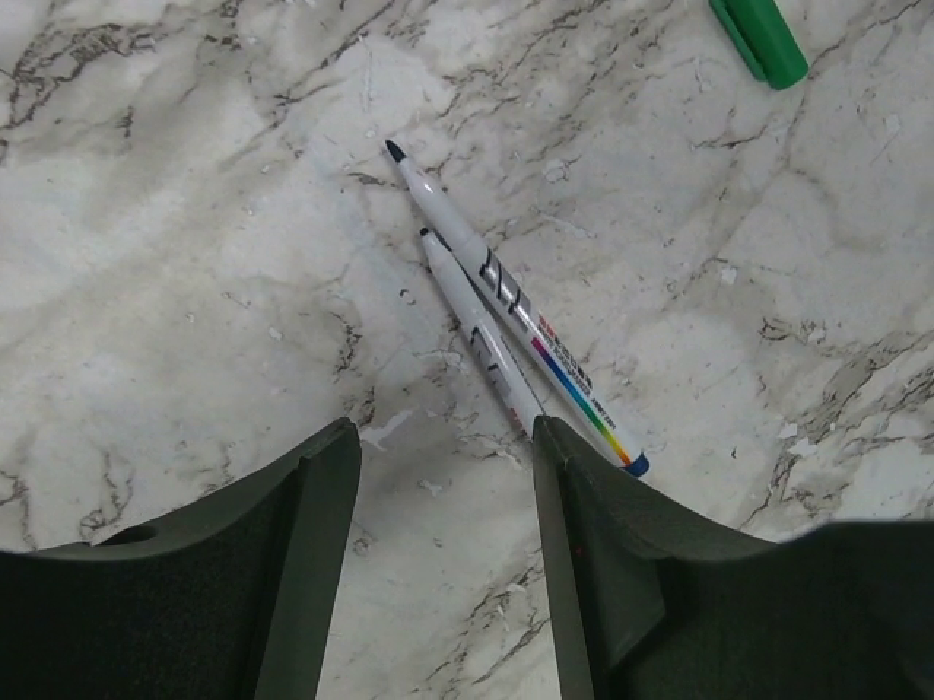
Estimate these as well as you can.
1. Viewing this photo upside down, on which side of the shorter pen near column 477, row 327 does the green cap near column 753, row 22 appear: right or left?
left
2. To make the green cap near column 753, row 22's bounding box enclose the shorter pen near column 477, row 327 as well, do you extend it on the right or left side?
left
3. Scanning the photo from top to bottom, which of the green cap near column 753, row 22 or the shorter pen near column 477, row 327 would you reach last?
the shorter pen
